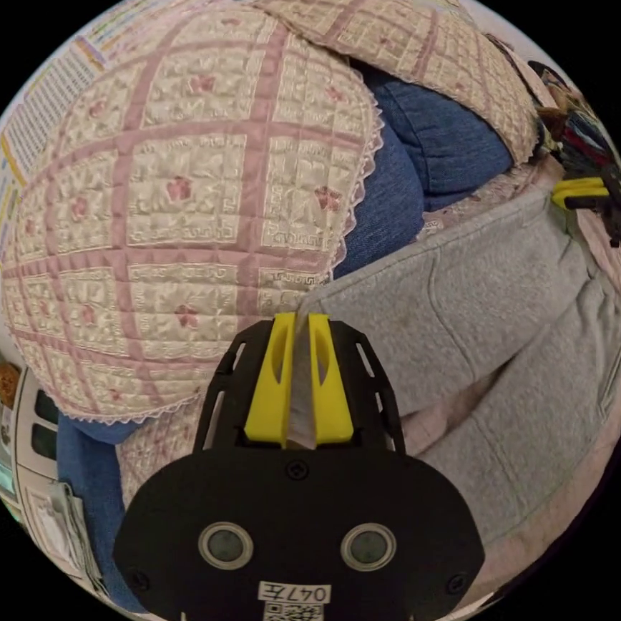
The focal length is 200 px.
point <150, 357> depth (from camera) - 12.7 in.
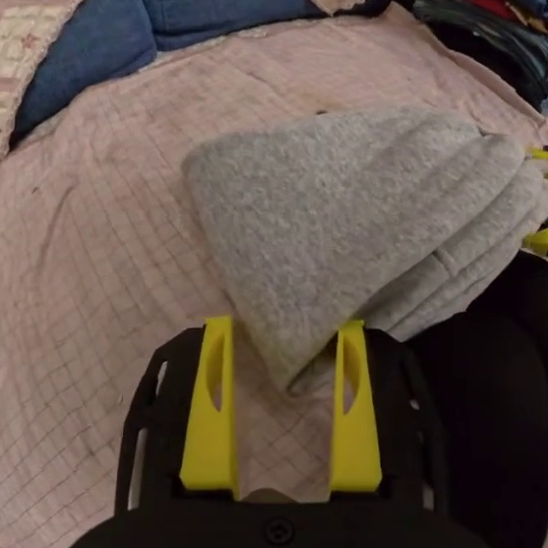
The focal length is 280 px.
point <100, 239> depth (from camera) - 14.1 in.
